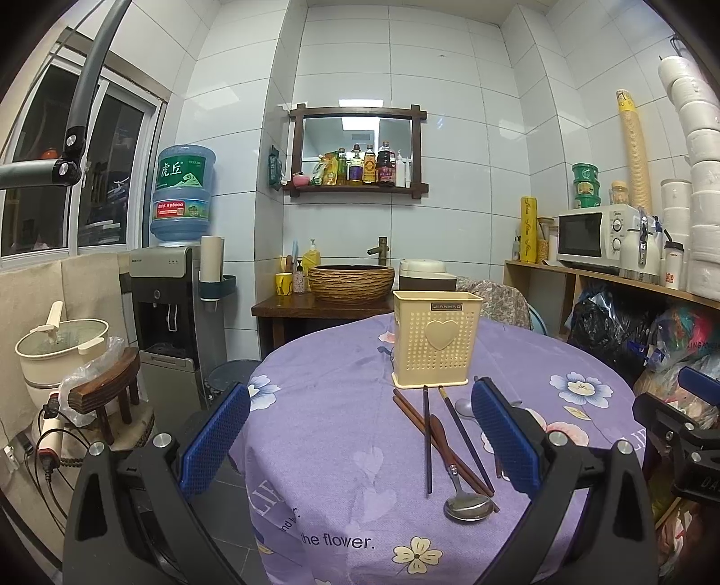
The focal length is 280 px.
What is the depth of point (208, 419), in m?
0.077
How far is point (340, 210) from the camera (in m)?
1.445
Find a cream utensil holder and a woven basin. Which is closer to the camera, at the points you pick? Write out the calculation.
Cream utensil holder: pixel (436, 326), depth ≈ 42.3 cm
Woven basin: pixel (343, 283), depth ≈ 108.1 cm
Comparison: 42.3 < 108.1
Answer: cream utensil holder
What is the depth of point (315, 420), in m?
0.350
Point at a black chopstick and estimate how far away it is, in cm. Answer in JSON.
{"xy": [448, 403], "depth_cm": 38.9}
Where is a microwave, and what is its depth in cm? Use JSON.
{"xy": [591, 234], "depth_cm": 82.5}
